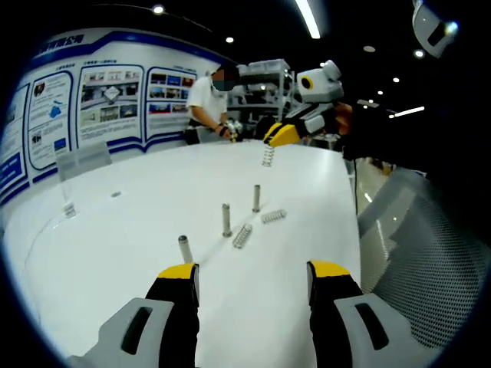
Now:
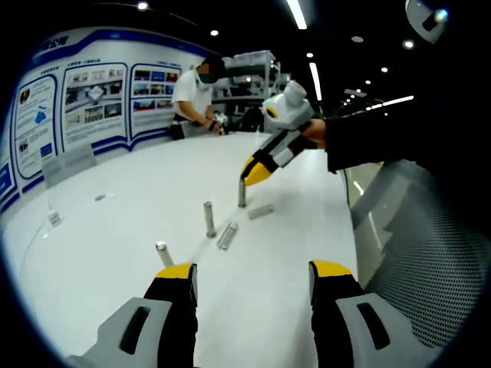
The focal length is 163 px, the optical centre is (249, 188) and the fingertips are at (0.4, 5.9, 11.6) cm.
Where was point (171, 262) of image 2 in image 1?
[190, 256]
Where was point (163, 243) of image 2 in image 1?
[184, 236]
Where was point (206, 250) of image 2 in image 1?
[221, 248]
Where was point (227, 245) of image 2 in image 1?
[242, 244]
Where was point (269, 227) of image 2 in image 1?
[280, 231]
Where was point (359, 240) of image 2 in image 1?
[365, 246]
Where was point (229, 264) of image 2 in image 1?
[241, 265]
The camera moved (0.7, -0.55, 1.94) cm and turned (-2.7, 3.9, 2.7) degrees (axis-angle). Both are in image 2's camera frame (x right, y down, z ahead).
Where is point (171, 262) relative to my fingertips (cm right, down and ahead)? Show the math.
In image 1: (190, 256)
Lens distortion: too large to triangulate
Depth by eye ≈ 15.3 cm
Right of the camera ≈ -8.7 cm
Down from the camera ≈ 8.3 cm
Offset = (right, down, depth) − fingertips = (-8.7, 8.3, 15.3) − (0.4, 5.9, 11.6) = (-9.1, 2.4, 3.7) cm
If I closed now, would that point be between the fingertips? no
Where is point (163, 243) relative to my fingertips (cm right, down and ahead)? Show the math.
In image 1: (184, 236)
Lens distortion: too large to triangulate
Depth by eye ≈ 14.6 cm
Right of the camera ≈ -9.1 cm
Down from the camera ≈ 5.7 cm
Offset = (right, down, depth) − fingertips = (-9.1, 5.7, 14.6) − (0.4, 5.9, 11.6) = (-9.5, -0.2, 3.0) cm
If I closed now, would that point be between the fingertips? no
